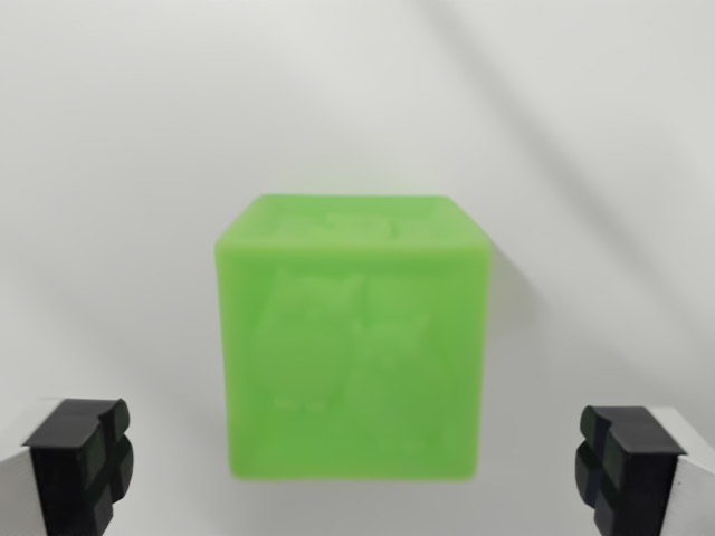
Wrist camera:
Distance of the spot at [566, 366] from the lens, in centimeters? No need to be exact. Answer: 17 cm
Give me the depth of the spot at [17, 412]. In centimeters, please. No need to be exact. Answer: 17 cm
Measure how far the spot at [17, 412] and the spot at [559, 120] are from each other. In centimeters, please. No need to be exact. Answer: 18 cm
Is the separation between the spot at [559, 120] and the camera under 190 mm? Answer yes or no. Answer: yes
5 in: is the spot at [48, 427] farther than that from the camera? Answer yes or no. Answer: no
